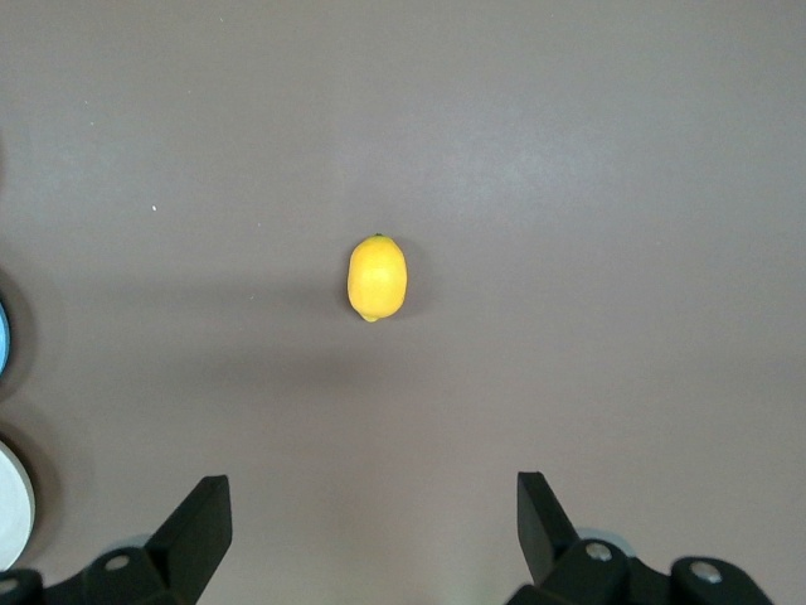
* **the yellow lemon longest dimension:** 88 mm
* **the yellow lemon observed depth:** 484 mm
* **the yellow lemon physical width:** 60 mm
